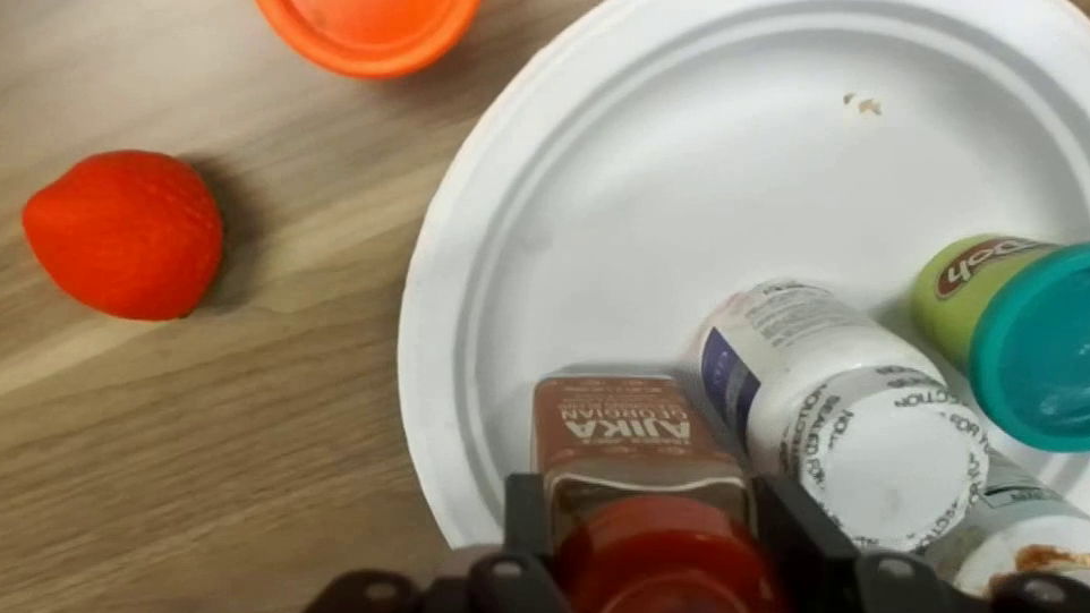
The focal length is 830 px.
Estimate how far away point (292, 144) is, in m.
0.232
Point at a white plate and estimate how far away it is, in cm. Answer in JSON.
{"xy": [679, 203], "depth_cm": 23.5}
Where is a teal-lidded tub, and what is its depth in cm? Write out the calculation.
Pixel: (1088, 339)
Opposite edges: (1051, 453), (1064, 246)
Apparent size = √((1064 − 1051)² + (453 − 246)²) = 207 px
Physical size ≈ 5.0 cm
Depth = focal length × physical size / apparent size = 830 × 5.0 / 207 = 20.0 cm
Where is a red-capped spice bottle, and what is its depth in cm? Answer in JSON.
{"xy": [623, 424], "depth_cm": 19.0}
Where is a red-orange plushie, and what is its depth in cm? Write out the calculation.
Pixel: (126, 235)
Opposite edges: (118, 316), (126, 151)
Apparent size = √((126 − 118)² + (316 − 151)²) = 165 px
Physical size ≈ 4.1 cm
Depth = focal length × physical size / apparent size = 830 × 4.1 / 165 = 20.6 cm
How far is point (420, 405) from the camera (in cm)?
23.7
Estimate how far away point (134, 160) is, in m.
0.206
